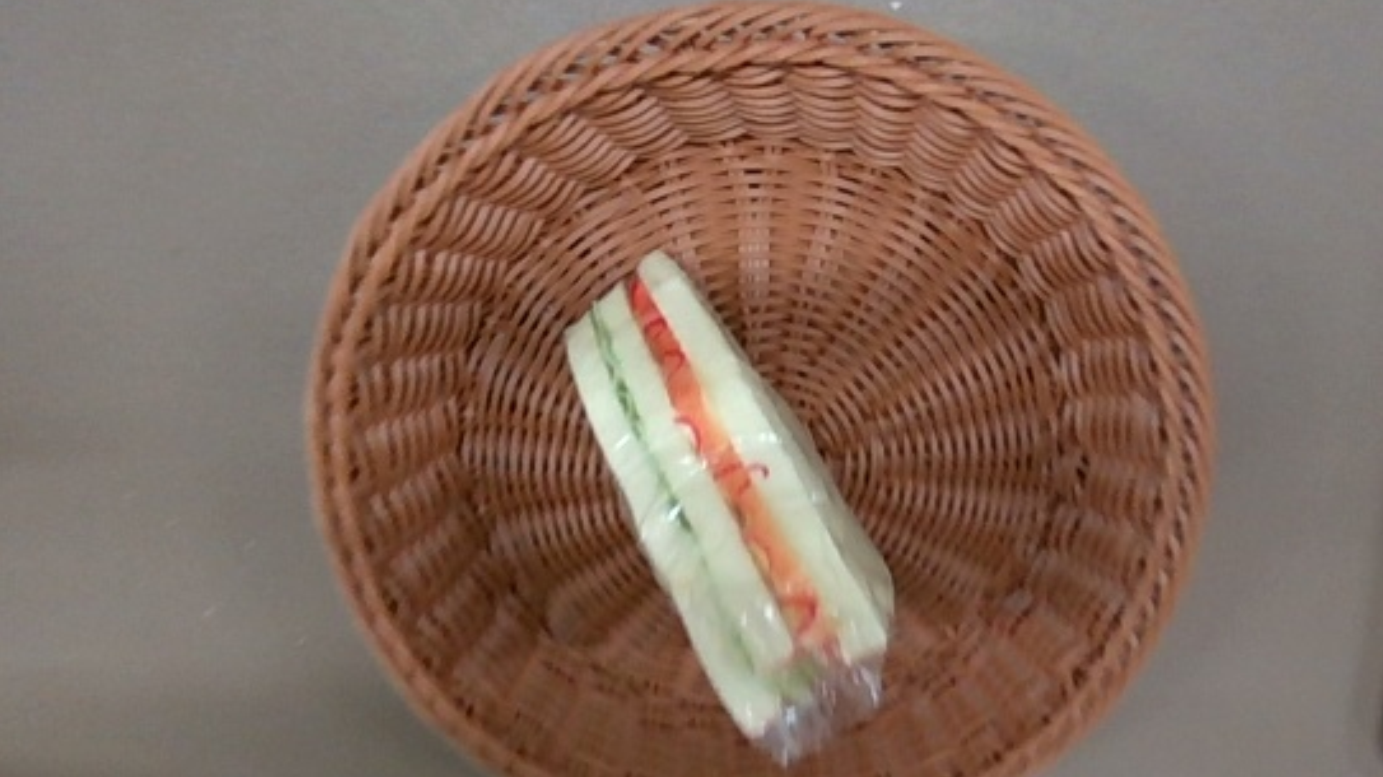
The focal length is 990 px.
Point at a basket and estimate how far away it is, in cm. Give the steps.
Location: (1017, 317)
Edges: (343, 263), (1178, 590)
Span in pixels = √((1178 - 343)² + (590 - 263)²) = 897 px
True span ≈ 28.6 cm
Depth = focal length × true span / span in pixels = 990 × 28.6 / 897 = 31.6 cm
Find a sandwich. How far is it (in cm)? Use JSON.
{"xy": [724, 495], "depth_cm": 28.3}
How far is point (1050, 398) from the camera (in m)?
0.357
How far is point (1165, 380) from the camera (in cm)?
31.1
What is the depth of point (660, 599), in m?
0.376
